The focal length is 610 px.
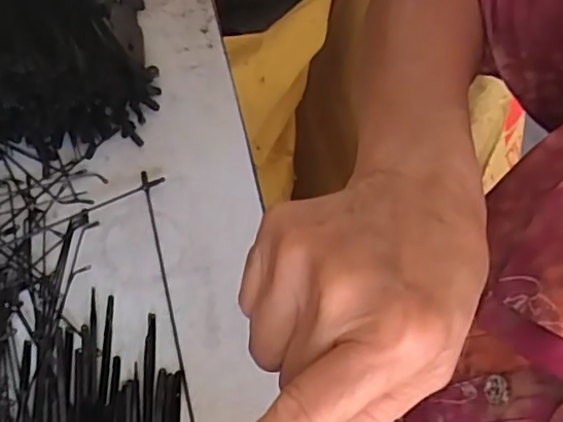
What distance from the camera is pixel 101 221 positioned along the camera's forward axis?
1.272 ft

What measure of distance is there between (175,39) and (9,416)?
305mm

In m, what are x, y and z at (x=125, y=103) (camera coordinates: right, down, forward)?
(-0.113, -0.078, 0.431)

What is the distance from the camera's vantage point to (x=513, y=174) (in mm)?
300

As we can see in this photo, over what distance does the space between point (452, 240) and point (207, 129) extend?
26.6cm

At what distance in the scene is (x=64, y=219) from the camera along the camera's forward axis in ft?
1.254

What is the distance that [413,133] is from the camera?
0.805 feet

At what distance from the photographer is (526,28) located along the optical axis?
310 mm

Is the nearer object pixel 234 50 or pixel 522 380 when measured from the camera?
pixel 522 380

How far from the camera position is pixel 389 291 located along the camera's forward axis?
0.598 feet

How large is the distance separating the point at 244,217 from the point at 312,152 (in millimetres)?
609

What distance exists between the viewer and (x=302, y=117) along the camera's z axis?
3.085 ft

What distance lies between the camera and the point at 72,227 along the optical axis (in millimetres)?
382

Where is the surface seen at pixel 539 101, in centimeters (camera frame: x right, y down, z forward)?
(14.2, -6.1, 34.4)

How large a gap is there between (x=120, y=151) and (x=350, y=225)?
0.853 feet

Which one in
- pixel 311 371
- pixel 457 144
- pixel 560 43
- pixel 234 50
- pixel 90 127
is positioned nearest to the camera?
pixel 311 371

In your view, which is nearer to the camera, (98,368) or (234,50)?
(98,368)

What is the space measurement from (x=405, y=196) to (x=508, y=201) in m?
0.096

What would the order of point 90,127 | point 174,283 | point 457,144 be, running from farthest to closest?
point 90,127, point 174,283, point 457,144

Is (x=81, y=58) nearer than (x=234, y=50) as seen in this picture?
Yes

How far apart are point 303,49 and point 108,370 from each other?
1.602ft

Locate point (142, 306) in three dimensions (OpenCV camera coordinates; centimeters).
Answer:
(-8.3, 5.6, 36.1)

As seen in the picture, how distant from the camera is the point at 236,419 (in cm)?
32.6
